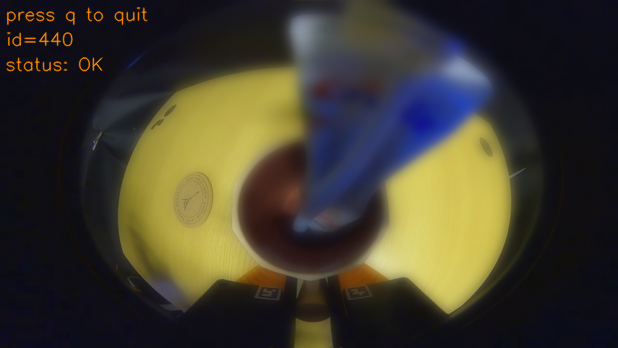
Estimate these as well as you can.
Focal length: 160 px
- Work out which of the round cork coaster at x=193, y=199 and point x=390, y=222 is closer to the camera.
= point x=390, y=222
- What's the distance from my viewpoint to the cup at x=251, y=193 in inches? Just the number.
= 3.3
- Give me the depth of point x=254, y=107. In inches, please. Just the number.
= 9.0
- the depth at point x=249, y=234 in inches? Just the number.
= 2.8
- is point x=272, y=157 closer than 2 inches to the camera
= No.
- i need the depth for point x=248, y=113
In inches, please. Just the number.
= 8.8
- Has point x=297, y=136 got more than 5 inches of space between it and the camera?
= Yes.
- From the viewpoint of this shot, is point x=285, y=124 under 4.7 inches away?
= No.
